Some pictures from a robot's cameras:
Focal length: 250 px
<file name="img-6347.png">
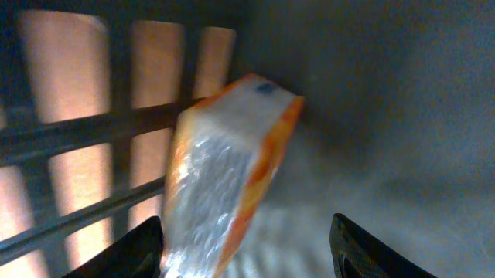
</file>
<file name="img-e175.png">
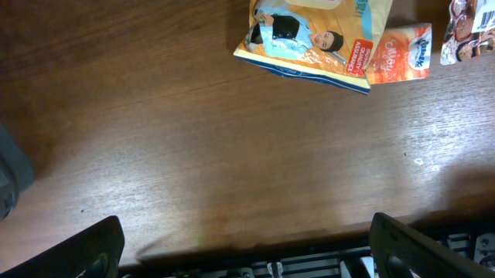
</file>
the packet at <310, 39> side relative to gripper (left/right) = Right
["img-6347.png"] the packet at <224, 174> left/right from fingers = Left by 0.2in
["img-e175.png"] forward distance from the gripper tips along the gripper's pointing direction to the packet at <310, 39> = 6.4in
